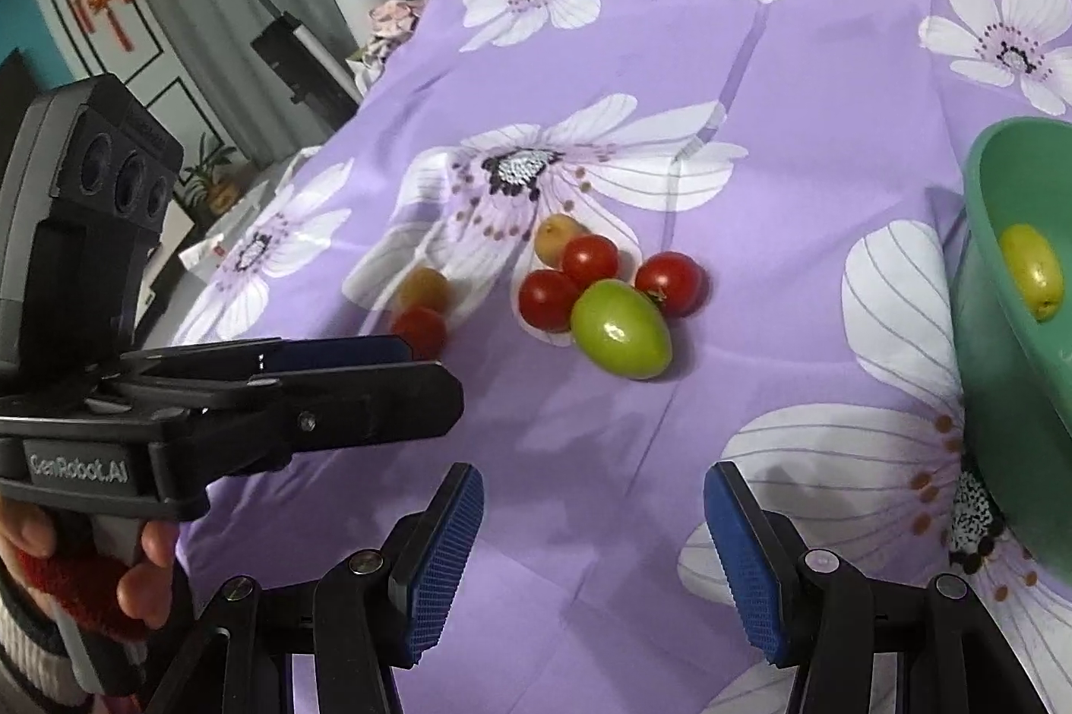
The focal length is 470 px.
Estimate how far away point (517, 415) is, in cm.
19.3
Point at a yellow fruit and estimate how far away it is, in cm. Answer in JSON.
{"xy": [559, 228], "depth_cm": 22.5}
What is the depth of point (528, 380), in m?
0.203
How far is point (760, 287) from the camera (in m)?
0.189
